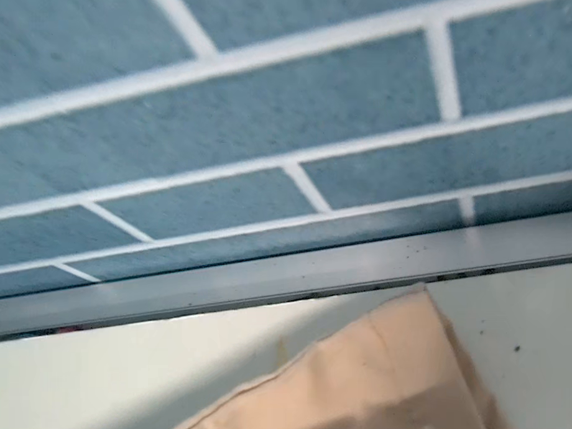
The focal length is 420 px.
[request] Point (229,265) or point (380,257), farther from camera?
[reply] point (229,265)
[request] Point (475,33): more than 5 cm from the lens or not?
[reply] Yes.
[request] farther from camera: point (31,386) than point (495,307)?
[reply] Yes.
[request] Any idea how far point (380,257) is from point (475,33)? Answer in cm. Number only.
[reply] 10.3
[request] If I drew a straight line from point (176,70) to point (229,265), how long would it be? Answer in cm. Number only.
[reply] 10.9
[request] Between point (495,307) and point (31,386), what's the distance? Answer in cm. Number only.
[reply] 22.6
[request] Find the distance between point (561,308) and the camera. Answer in cm. Number only.
[reply] 13.9
[request] Checking: how far is point (176,70) from my camera right now? Answer in cm. Number only.
[reply] 14.1
